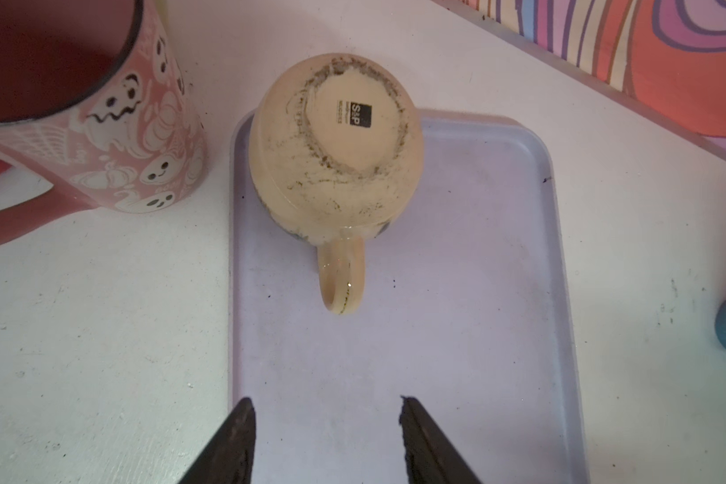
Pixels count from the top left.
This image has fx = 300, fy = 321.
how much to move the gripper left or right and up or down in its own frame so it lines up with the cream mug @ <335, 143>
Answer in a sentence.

The alignment correction needed for the cream mug @ <335, 143> in gripper coordinates is 0.5 centimeters to the right and 6.6 centimeters up.

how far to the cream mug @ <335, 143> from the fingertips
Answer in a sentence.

The distance from the fingertips to the cream mug @ <335, 143> is 10.6 centimeters.

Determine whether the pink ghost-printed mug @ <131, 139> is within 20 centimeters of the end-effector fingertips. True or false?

True

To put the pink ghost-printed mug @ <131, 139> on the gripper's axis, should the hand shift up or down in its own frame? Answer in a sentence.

For pointing at the pink ghost-printed mug @ <131, 139>, the required vertical shift in the end effector's frame is up.

